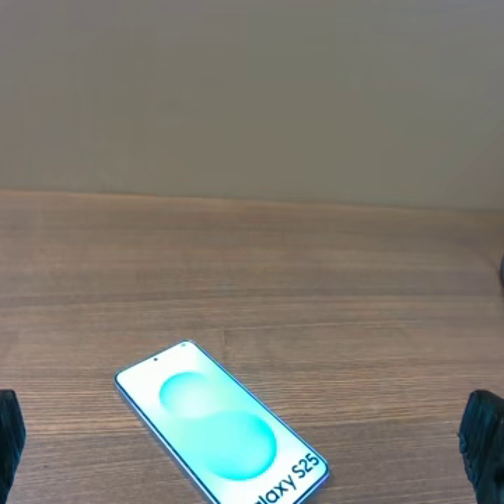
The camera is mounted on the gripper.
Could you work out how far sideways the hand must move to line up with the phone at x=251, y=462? 0.3 cm to the right
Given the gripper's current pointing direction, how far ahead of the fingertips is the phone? Approx. 11.6 cm
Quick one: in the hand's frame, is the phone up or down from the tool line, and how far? 15.8 cm down
